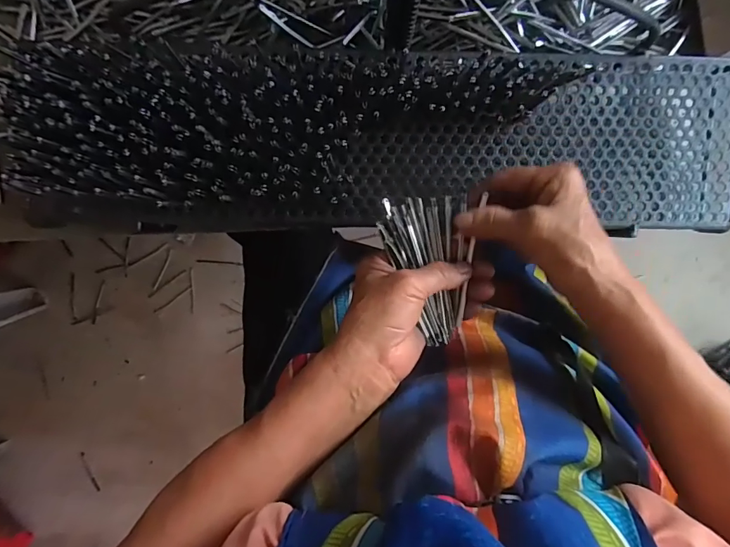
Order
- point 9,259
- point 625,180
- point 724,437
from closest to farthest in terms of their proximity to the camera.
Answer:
point 724,437
point 625,180
point 9,259

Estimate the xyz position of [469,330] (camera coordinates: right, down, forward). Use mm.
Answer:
(105, 57, 422)

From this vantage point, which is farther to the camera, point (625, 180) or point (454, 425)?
point (625, 180)

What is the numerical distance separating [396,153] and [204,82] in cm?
15.4

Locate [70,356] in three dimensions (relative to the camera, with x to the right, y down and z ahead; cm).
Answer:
(-63.8, 18.1, 98.8)

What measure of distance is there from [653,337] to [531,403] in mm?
94

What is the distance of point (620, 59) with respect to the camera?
355 mm

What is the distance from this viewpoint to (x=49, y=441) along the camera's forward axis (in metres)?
1.009

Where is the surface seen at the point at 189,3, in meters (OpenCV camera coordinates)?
(-0.157, -0.244, 0.402)

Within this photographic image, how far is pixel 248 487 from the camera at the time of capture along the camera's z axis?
0.297m

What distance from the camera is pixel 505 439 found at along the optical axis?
0.273 metres

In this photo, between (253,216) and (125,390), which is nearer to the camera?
(253,216)

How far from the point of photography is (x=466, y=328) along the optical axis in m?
0.428

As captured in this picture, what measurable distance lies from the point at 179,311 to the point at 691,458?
96.1cm

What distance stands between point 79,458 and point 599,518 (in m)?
1.161

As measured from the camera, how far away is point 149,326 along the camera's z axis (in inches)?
39.55

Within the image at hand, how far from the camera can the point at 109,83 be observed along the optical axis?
326 mm

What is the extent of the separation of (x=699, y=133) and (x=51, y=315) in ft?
3.888

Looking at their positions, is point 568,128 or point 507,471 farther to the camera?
point 568,128

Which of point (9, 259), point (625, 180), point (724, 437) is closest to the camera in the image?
point (724, 437)

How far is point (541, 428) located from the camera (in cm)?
29.2

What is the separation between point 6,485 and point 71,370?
0.296 m

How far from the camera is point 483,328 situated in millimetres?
429
